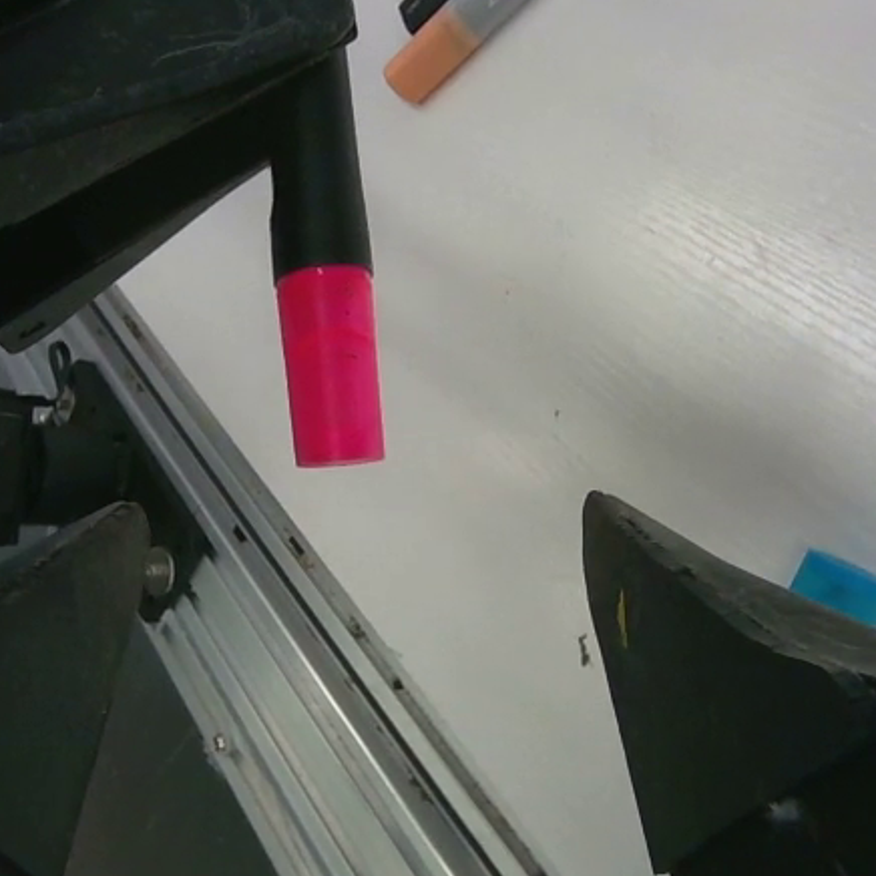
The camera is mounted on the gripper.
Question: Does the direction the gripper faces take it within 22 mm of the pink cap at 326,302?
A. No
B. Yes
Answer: A

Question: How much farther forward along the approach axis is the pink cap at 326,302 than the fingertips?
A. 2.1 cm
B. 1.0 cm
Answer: B

